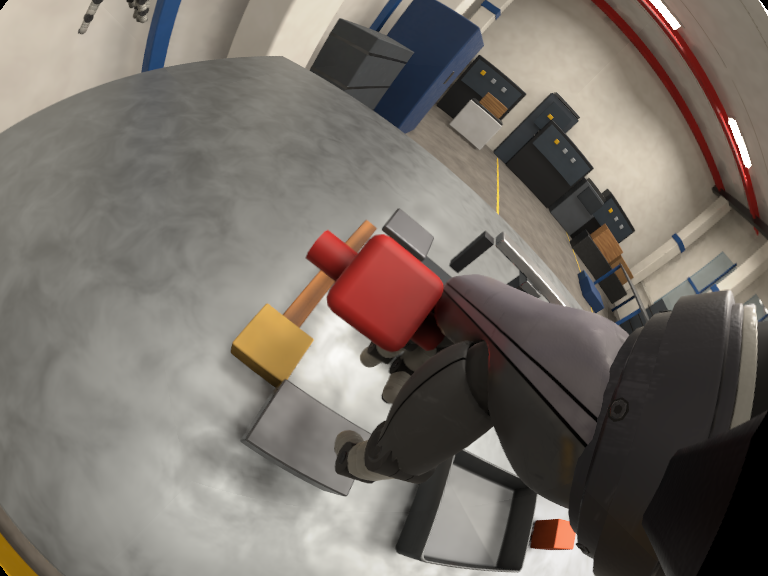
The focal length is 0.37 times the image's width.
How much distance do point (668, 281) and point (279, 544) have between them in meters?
9.074

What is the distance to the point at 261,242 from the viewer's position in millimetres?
319

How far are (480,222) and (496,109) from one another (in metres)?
5.347

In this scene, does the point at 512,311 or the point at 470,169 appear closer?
the point at 512,311

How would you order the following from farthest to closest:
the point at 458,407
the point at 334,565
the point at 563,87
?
the point at 563,87 > the point at 334,565 > the point at 458,407

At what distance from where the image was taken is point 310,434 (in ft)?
0.634

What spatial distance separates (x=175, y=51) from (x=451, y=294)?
2039mm

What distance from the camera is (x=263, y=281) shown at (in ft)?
0.968

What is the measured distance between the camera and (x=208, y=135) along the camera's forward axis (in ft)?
1.165

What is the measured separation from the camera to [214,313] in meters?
0.246

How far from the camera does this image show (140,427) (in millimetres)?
154

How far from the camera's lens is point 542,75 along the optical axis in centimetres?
458.2

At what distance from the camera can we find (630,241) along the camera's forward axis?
235.35 inches

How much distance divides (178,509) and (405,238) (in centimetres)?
34.9

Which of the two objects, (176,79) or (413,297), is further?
(176,79)

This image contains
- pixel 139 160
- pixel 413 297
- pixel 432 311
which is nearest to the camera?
pixel 413 297

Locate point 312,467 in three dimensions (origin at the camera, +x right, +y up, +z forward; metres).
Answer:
(-0.053, -0.134, 0.179)

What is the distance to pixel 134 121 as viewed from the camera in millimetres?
280

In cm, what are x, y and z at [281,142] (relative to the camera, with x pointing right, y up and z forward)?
(-18.3, 26.0, 44.2)

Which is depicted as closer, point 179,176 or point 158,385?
point 158,385

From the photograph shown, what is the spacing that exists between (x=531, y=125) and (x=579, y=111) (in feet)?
4.516

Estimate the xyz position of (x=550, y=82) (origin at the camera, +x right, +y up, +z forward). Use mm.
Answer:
(3860, 4764, 4609)

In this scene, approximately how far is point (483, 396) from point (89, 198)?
0.425m
